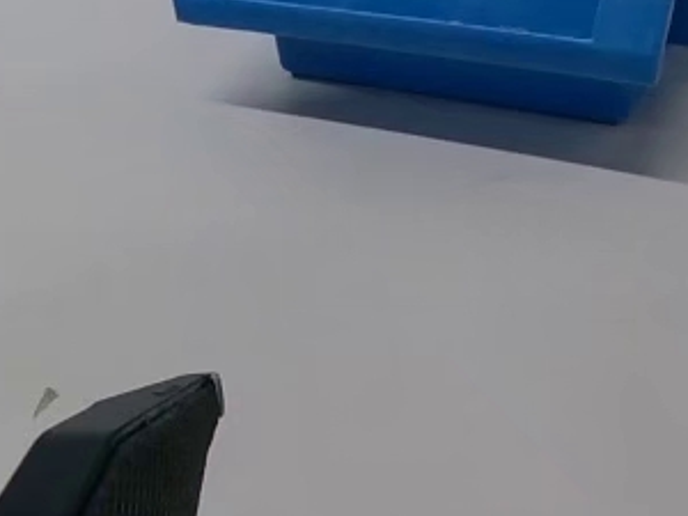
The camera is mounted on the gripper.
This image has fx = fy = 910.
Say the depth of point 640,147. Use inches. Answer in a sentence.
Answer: Along the camera's viewing axis, point 640,147 is 8 in out.
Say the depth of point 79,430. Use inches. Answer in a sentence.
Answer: Along the camera's viewing axis, point 79,430 is 3 in out.
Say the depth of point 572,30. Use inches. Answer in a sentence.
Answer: Along the camera's viewing axis, point 572,30 is 8 in out.
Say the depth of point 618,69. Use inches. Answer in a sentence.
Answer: Along the camera's viewing axis, point 618,69 is 7 in out.
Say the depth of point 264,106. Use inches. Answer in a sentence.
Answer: Along the camera's viewing axis, point 264,106 is 10 in out.
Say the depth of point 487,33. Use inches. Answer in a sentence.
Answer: Along the camera's viewing axis, point 487,33 is 8 in out.
